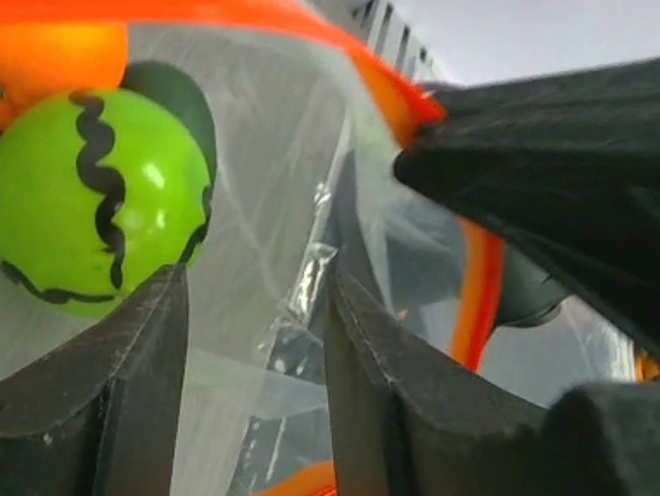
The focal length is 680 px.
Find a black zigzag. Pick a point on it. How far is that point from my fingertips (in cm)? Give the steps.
Where the fingertips would meet: pixel (252, 282), depth ≈ 14.9 cm
Black zigzag: pixel (106, 185), depth ≈ 22.7 cm
Ahead = object depth - fingertip depth = 22.7 - 14.9 = 7.8 cm
Right of the fingertips ≈ -5.0 cm
Down from the fingertips ≈ -2.3 cm
Total distance = √(ahead² + right² + down²) = √(7.8² + (-5.0)² + (-2.3)²) = 9.5 cm
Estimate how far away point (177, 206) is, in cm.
23.8
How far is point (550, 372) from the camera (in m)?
0.67
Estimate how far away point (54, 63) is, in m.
0.27
